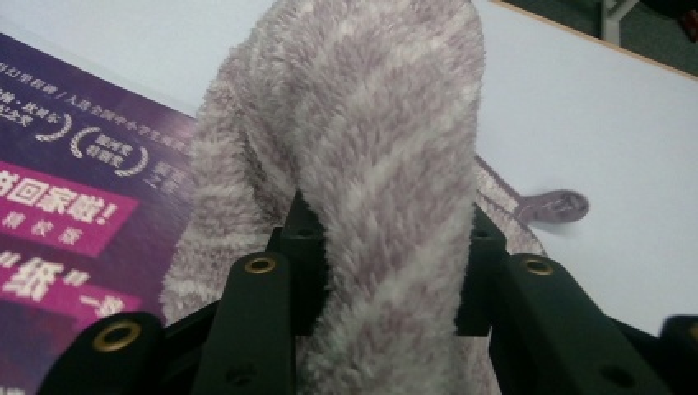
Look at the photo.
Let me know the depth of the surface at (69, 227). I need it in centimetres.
It's about 12.0 cm away.

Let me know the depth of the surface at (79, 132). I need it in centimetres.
It's about 13.5 cm away.

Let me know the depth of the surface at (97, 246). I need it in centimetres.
It's about 11.9 cm away.

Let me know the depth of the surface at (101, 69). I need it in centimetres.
It's about 15.8 cm away.

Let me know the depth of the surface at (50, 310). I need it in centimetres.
It's about 10.9 cm away.

